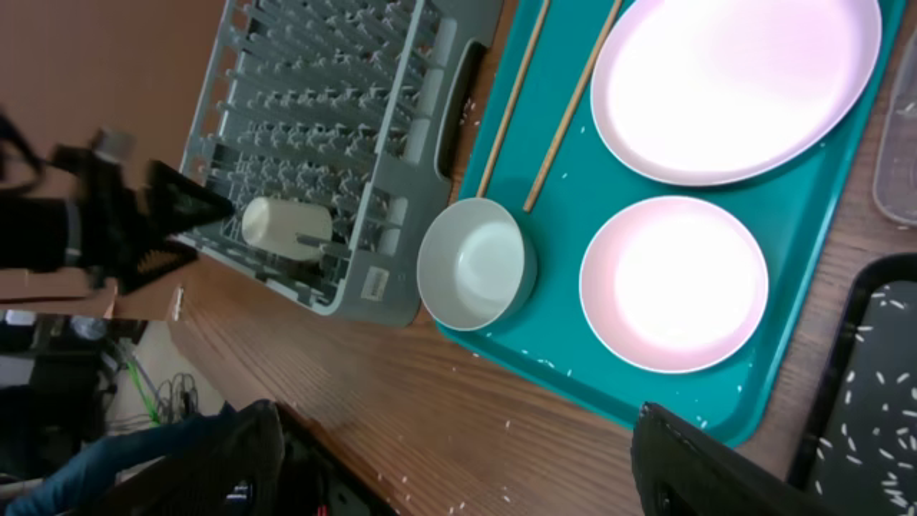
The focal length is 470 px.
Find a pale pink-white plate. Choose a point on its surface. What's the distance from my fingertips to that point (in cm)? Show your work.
Where the fingertips would meet: at (453, 426), depth: about 9.5 cm
Pale pink-white plate: at (674, 273), depth: about 33.6 cm
Ahead = object depth - fingertip depth = 33.6 - 9.5 = 24.1 cm
Right of the fingertips: about 15.9 cm
Down from the fingertips: about -2.3 cm
Distance = sqrt(ahead^2 + right^2 + down^2) = sqrt(24.1^2 + 15.9^2 + (-2.3)^2) = 29.0 cm
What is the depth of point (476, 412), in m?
0.443
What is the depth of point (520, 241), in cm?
43.2
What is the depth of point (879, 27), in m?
0.281
